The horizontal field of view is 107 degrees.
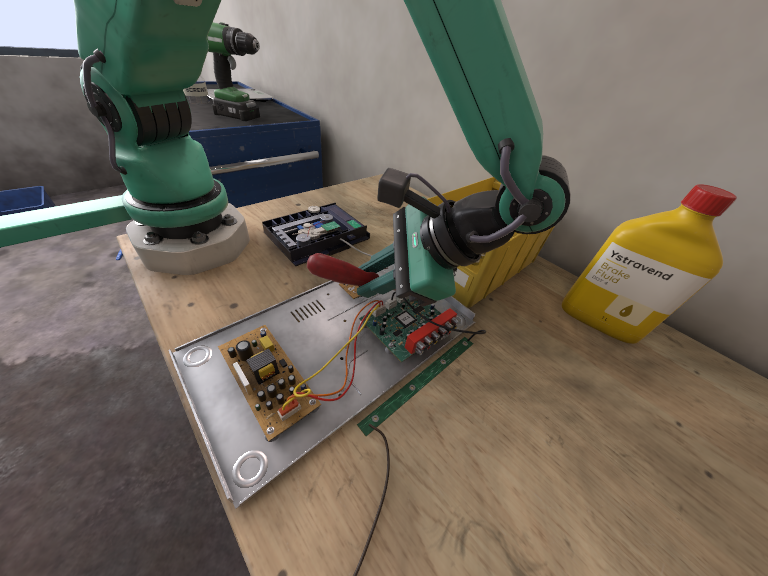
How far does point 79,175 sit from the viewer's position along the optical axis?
2.228 m

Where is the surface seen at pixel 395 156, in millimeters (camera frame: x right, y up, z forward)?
(33, 373, 811)

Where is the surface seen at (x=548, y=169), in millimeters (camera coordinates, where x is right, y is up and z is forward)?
(125, 90, 217)

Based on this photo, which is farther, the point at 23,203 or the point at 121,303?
the point at 23,203

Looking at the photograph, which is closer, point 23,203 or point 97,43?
point 97,43

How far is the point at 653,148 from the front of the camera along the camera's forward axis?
1.394ft

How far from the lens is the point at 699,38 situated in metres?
0.358

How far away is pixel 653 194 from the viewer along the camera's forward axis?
0.444 m

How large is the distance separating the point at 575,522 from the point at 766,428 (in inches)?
12.74

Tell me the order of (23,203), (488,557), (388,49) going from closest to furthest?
1. (488,557)
2. (388,49)
3. (23,203)

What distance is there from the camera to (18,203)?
77.19 inches

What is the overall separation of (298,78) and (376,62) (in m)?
0.424

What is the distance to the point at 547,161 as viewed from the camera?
232 mm

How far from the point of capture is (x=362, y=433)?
1.014 feet

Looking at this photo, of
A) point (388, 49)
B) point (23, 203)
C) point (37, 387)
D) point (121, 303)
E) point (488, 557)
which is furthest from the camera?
point (23, 203)

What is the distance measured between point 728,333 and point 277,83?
1.458 meters

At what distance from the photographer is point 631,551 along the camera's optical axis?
0.259 meters

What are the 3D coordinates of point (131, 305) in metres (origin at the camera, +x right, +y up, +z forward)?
(-1.336, -0.093, 1.513)

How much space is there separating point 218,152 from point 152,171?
522mm

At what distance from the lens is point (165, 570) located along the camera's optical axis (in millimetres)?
830

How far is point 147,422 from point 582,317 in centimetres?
147.7

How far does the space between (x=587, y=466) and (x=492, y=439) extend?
0.102 metres

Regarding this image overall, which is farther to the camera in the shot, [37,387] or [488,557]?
[37,387]
